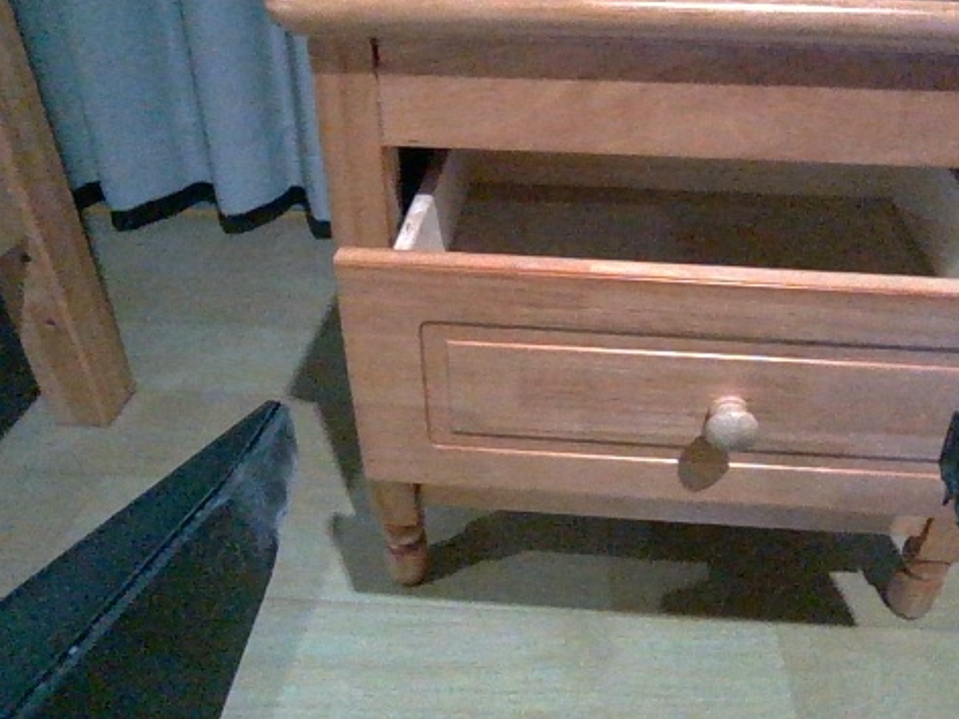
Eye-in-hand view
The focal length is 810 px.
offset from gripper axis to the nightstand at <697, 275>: right 0.06 m and down 0.12 m
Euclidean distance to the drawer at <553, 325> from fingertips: 0.28 m
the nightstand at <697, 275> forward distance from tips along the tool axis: 0.24 m
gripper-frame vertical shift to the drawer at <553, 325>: down 0.14 m
